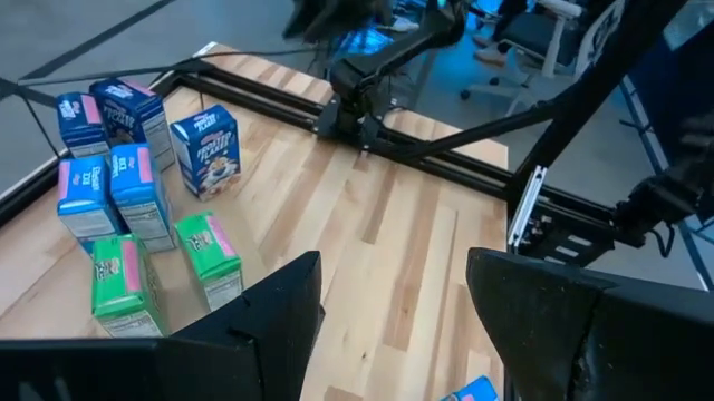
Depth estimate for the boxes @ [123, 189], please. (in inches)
14.8 inches.
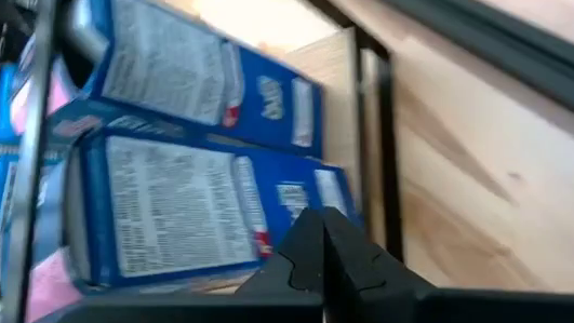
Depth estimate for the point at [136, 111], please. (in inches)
4.2 inches.
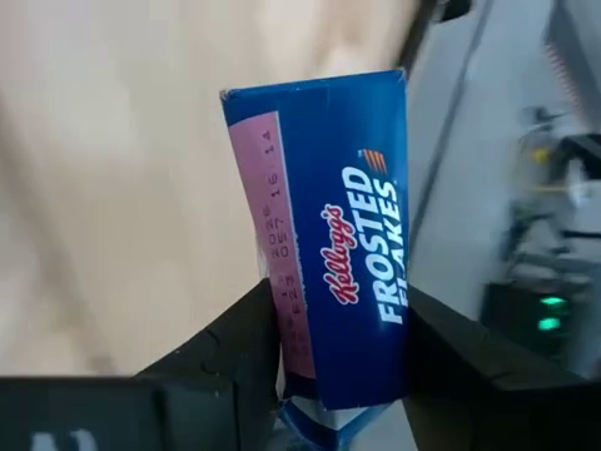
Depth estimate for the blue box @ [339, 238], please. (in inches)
3.0 inches.
